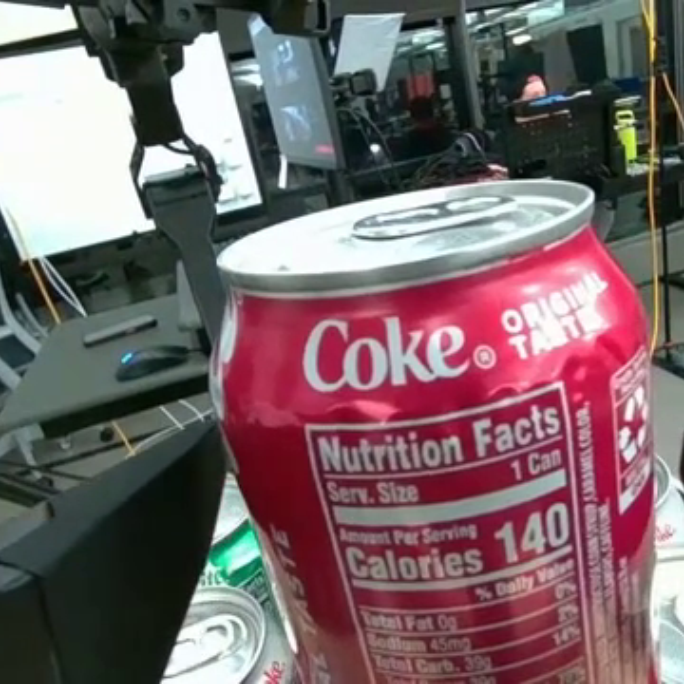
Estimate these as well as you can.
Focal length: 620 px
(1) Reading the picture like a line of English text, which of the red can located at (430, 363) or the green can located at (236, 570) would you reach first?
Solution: the green can
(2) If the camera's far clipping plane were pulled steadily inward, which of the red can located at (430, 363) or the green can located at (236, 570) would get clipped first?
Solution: the green can
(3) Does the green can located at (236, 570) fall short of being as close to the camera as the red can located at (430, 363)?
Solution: yes
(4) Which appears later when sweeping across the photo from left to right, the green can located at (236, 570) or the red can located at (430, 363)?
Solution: the red can
